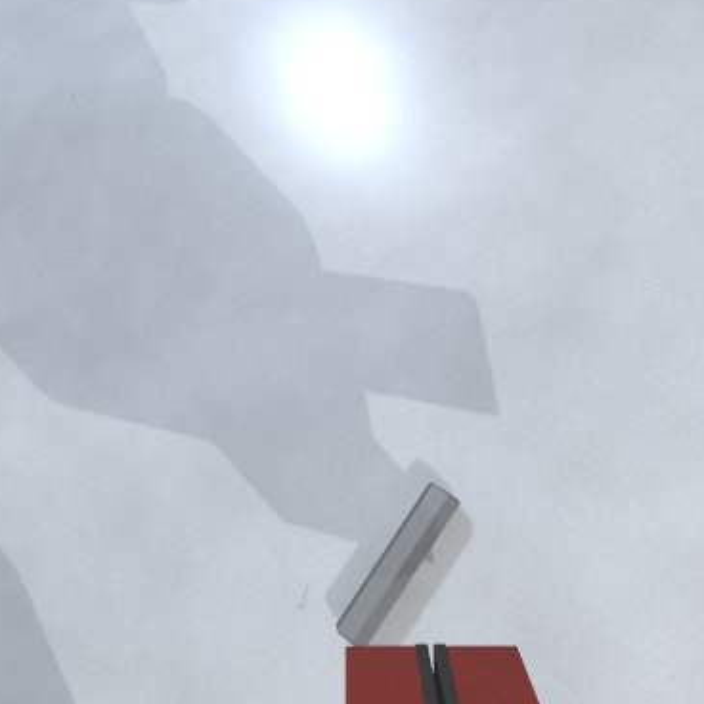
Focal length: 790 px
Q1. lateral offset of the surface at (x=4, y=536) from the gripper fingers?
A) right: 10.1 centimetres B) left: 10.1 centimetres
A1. B

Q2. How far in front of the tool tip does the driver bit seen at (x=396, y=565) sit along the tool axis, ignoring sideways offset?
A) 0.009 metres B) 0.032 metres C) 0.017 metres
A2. B

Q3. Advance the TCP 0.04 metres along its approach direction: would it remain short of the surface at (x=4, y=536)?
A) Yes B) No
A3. A

